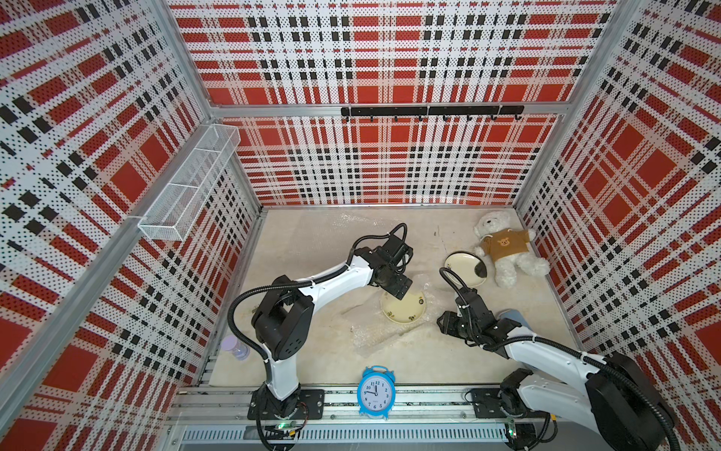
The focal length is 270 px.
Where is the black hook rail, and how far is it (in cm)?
(396, 111), 89.3 cm
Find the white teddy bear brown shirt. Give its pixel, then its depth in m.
(509, 248), 0.998 m
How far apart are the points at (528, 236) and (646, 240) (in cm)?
32.9
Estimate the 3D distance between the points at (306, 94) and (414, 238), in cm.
64.4
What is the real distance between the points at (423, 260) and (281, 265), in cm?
54.2
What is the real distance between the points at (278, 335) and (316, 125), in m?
0.752
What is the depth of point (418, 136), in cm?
102.4
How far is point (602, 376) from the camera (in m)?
0.434
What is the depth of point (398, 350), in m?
0.846
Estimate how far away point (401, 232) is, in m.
1.144
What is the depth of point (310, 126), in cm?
98.0
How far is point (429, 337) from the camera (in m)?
0.869
